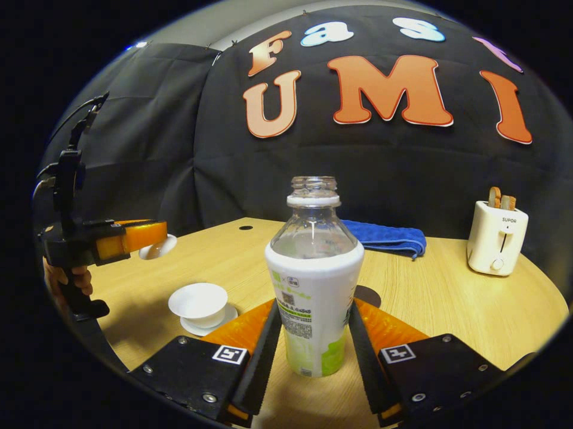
> At what distance from the camera does the point at <359, 211> appear, in cm? Return JSON.
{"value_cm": 53.9}
> How far is the point at <169, 322> from where the picture was taken, in cm? Return JSON.
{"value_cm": 21.7}
> which one closer to camera, the point at <311, 333> or the point at <231, 235>? Return JSON.
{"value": "point at <311, 333>"}
> How far away from the viewer does the point at <470, 216> sit, in cm? Return JSON.
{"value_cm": 34.7}
